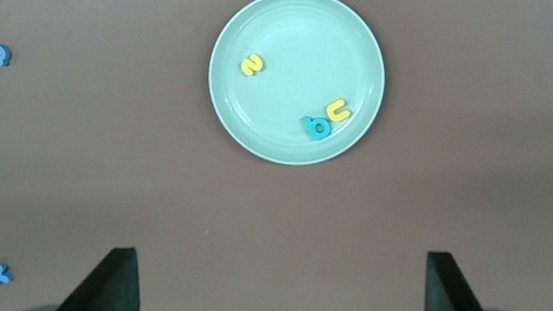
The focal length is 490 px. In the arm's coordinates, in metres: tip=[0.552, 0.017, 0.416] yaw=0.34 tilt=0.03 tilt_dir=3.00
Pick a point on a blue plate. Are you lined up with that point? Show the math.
Blue plate: at (317, 49)
Spot straight below the gripper: (316, 99)
Offset right in the picture ≈ 0.003 m
Offset up in the picture ≈ 0.058 m
Picture right, in the arm's axes = (cos(yaw), sin(yaw)) = (cos(0.34), sin(0.34)) = (0.943, 0.333)
Picture up, in the arm's axes = (-sin(yaw), cos(yaw)) = (-0.333, 0.943)
Move = offset right * picture right + offset up * picture up = 0.003 * (0.943, 0.333) + 0.058 * (-0.333, 0.943) = (-0.016, 0.056) m
Goal = tip + move = (0.552, 0.017) + (-0.016, 0.056) = (0.536, 0.073) m
Distance to move = sqrt((-0.016)^2 + 0.056^2) = 0.058 m
Lined up (within 0.02 m)? 0.058 >= 0.02, so no
